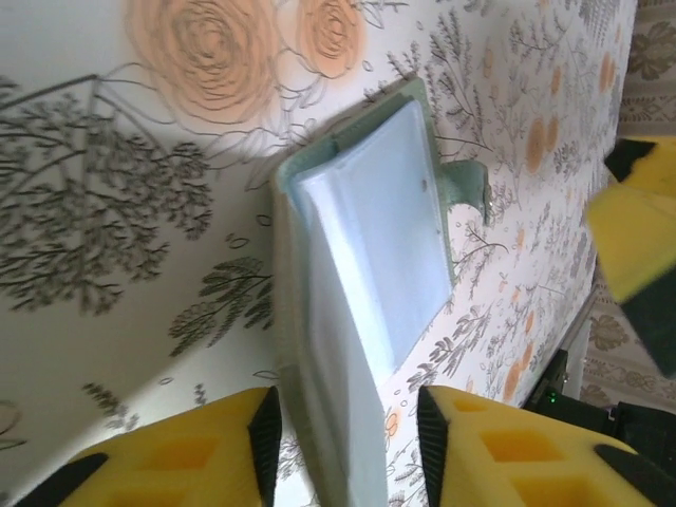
would 4.3 in of forward travel leave the gripper short of the grey-green bifold card holder @ [364, 195]
Answer:
no
aligned with the grey-green bifold card holder @ [364, 195] within 2 in?
Answer:
yes
